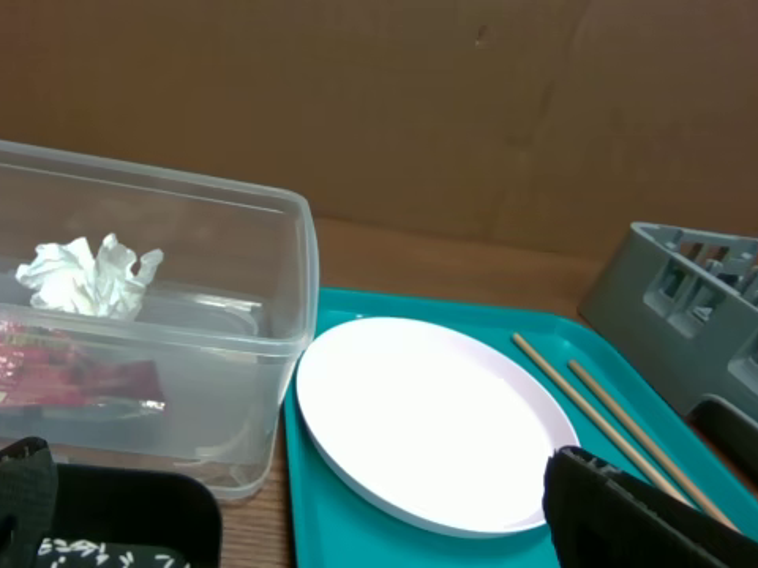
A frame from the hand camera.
### I need to line up with the white plate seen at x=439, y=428. How far sideways?
90 millimeters right or so.

### How deep is the white tissue wad relative to the fingertips, in the gripper's pointing direction?
224 millimeters ahead.

### The white tissue wad sideways from the fingers: how far?
It comes to 139 millimeters left.

### Determine the left-right offset of the red wrapper from the fingertips.
Estimate: 141 millimeters left.

### How far forward of the tool tip is the red wrapper, along the tool axis?
That'd be 134 millimeters.

